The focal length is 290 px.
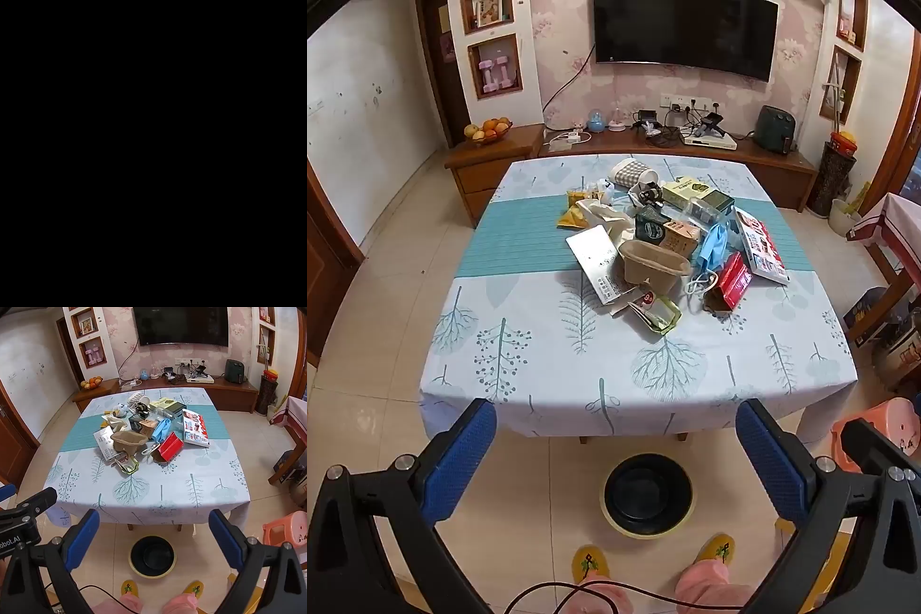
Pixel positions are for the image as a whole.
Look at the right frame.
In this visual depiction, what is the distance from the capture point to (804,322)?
0.393m

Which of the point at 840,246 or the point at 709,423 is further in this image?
the point at 840,246

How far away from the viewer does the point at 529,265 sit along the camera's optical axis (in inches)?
18.45

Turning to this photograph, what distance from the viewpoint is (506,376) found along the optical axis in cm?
35.3

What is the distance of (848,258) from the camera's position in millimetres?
1469

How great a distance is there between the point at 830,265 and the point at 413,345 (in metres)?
2.326

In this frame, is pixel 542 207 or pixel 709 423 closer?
pixel 709 423

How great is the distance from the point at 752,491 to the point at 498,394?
0.919 meters

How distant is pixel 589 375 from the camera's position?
1.162ft

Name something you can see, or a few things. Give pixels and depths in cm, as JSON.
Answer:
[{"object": "table", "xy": [567, 378], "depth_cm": 35.2}, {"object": "floor tiles", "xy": [379, 331], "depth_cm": 117.8}]

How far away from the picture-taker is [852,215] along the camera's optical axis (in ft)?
5.002

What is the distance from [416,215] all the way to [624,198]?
2.021m

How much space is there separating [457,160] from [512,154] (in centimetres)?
30.5

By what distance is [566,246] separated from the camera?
19.34 inches

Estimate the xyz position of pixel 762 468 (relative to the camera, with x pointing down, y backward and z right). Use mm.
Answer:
(55, -80, 52)

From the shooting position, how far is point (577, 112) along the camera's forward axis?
1526mm

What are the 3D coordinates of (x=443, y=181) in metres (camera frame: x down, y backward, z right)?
(-1.129, -2.078, -1.504)
